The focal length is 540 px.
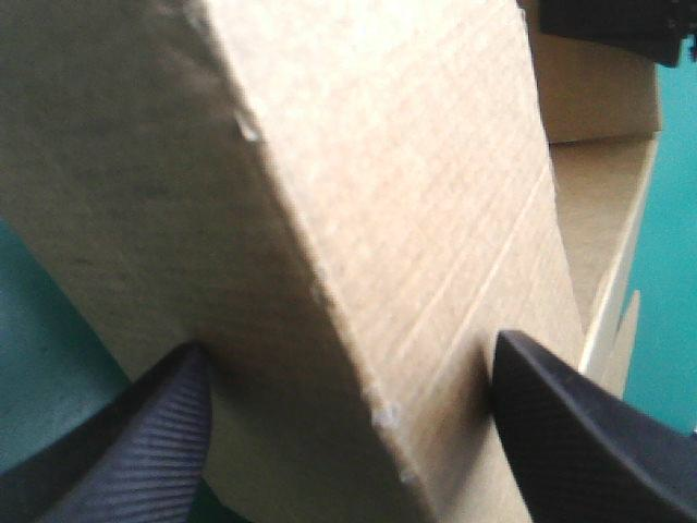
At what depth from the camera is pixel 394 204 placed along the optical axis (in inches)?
3.95

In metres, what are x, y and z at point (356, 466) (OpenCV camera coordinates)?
(0.003, 0.047, 0.108)

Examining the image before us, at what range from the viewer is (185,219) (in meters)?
0.093

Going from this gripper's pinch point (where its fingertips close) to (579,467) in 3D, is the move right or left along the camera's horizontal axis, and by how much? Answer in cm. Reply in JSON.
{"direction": "right", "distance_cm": 3.3}

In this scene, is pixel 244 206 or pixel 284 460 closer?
pixel 244 206

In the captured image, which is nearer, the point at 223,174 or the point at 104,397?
the point at 223,174

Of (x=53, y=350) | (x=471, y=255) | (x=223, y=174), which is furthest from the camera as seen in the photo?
(x=53, y=350)

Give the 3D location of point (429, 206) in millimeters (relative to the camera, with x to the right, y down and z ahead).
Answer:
(18, -6, 112)

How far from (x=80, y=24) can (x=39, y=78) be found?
0.022 metres

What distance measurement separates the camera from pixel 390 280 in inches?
3.83

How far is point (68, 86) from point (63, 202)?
0.122ft

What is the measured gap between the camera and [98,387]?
10.18 inches

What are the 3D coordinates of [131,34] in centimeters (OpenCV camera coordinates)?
(-2.9, -2.8, 7.5)

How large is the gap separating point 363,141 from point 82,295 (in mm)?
100

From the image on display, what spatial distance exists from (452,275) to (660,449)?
0.174 feet

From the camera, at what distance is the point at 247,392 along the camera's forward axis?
12.0 centimetres

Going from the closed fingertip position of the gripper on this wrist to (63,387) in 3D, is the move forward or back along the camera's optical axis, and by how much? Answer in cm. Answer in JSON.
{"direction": "forward", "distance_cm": 12.9}

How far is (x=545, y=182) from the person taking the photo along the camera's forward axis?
180 millimetres

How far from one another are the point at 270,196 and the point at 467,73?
78 mm

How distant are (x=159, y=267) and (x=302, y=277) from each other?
41 mm

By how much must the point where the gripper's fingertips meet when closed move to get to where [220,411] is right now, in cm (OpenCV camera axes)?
(-3.3, 1.3, 1.7)

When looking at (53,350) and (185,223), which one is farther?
(53,350)

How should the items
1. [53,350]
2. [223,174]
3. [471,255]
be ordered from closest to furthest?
[223,174] → [471,255] → [53,350]

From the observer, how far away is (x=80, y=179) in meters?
0.108

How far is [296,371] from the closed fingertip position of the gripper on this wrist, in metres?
0.023

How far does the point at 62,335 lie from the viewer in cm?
25.3

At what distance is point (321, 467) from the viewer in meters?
0.119
